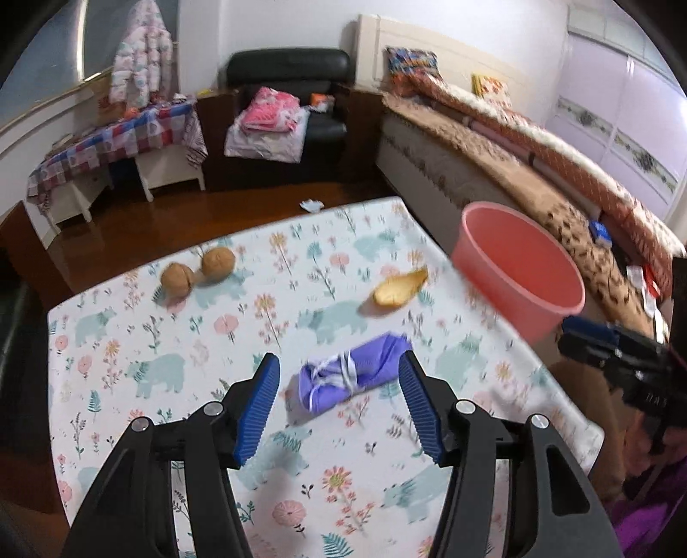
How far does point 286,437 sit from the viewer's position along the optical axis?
17.1 centimetres

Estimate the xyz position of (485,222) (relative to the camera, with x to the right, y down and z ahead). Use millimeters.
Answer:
(235, -111, 377)

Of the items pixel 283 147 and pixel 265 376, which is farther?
pixel 283 147

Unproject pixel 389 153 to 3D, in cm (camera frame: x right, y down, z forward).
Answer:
(24.2, -69.5, 119.6)

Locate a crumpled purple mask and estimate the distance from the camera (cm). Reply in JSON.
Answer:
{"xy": [350, 379], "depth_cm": 18.7}

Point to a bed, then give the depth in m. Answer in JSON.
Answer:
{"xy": [537, 167], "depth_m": 0.652}

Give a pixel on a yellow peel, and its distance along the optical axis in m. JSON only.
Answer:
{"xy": [399, 289], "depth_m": 0.259}

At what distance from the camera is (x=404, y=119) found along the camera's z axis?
0.98 meters

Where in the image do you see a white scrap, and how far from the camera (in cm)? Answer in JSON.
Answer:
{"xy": [311, 205], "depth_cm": 121.7}

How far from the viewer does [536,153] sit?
629 millimetres

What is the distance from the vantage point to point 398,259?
1.003 ft

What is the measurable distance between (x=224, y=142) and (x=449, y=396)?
136.4 centimetres

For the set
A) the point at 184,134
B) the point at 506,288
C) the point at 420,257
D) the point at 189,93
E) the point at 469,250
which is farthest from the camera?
the point at 189,93

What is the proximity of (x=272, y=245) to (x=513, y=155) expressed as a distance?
961mm

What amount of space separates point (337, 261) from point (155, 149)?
4.509ft

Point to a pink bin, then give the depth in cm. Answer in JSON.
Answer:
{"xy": [522, 277], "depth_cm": 40.2}

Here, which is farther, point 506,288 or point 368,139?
point 368,139

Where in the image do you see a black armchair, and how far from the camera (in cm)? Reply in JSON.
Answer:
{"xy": [328, 131], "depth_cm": 112.9}

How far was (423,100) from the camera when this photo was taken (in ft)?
3.91

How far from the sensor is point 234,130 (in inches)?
39.23

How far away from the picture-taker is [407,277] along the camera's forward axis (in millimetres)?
267

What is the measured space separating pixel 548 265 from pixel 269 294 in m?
0.44

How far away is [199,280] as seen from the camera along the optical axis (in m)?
0.25
